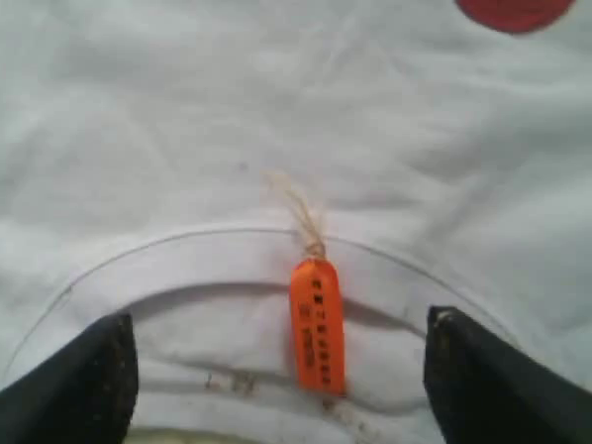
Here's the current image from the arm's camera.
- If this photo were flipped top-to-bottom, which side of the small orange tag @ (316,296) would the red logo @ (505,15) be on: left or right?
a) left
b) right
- b) right
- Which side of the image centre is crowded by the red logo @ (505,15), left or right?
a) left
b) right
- b) right
